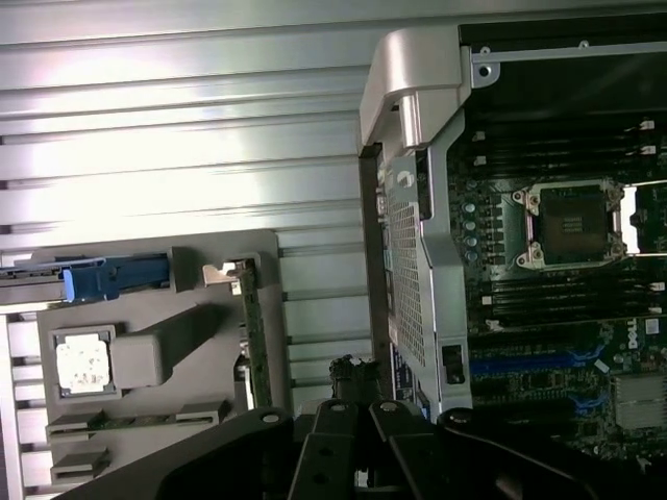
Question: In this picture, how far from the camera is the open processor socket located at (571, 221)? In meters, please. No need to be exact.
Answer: Roughly 0.35 m.

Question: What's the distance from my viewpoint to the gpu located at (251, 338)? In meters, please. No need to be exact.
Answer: Roughly 0.29 m.

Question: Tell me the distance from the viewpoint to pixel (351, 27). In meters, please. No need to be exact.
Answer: Roughly 0.36 m.

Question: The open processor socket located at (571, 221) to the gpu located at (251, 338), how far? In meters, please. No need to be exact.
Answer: Roughly 0.28 m.

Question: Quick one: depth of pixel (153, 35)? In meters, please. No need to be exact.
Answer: Roughly 0.36 m.

